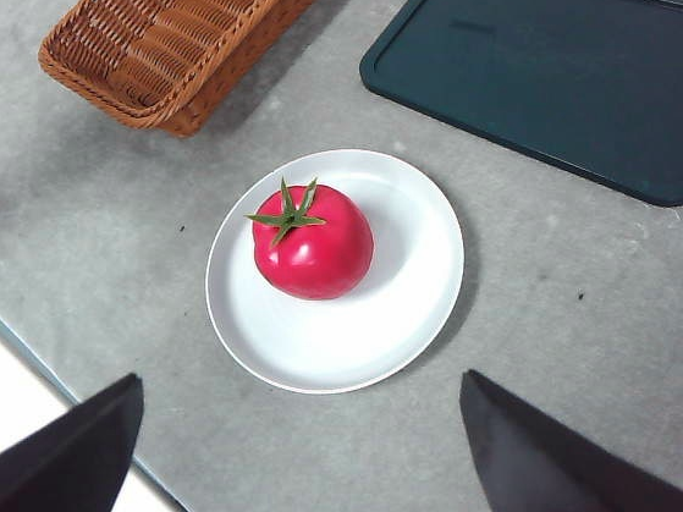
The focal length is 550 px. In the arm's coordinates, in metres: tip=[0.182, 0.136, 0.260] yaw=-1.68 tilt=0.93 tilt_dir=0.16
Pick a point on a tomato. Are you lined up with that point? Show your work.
Tomato: at (312, 242)
Where the gripper would land if it went straight down: (437, 502)
Error right in the image ≈ -0.052 m
Error up in the image ≈ 0.141 m
Image right, in the arm's axes = (cos(yaw), sin(yaw)) = (cos(-1.68), sin(-1.68)) = (-0.109, -0.994)
Image up, in the arm's axes = (-sin(yaw), cos(yaw)) = (0.994, -0.109)
Move = error right * image right + error up * image up = -0.052 * (-0.109, -0.994) + 0.141 * (0.994, -0.109) = (0.146, 0.036) m
Goal = tip + move = (0.182, 0.136) + (0.146, 0.036) = (0.328, 0.172) m
Distance to move = sqrt(0.146^2 + 0.036^2) = 0.150 m
Lined up (within 0.02 m)? 0.150 >= 0.02, so no
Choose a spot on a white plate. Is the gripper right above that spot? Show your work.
White plate: at (390, 320)
Where the gripper would land if it went straight down: (437, 502)
Error right in the image ≈ -0.017 m
Error up in the image ≈ 0.111 m
Image right, in the arm's axes = (cos(yaw), sin(yaw)) = (cos(-1.68), sin(-1.68)) = (-0.109, -0.994)
Image up, in the arm's axes = (-sin(yaw), cos(yaw)) = (0.994, -0.109)
Move = error right * image right + error up * image up = -0.017 * (-0.109, -0.994) + 0.111 * (0.994, -0.109) = (0.112, 0.005) m
Goal = tip + move = (0.182, 0.136) + (0.112, 0.005) = (0.294, 0.141) m
Distance to move = sqrt(0.112^2 + 0.005^2) = 0.112 m
Lined up (within 0.02 m)? 0.112 >= 0.02, so no
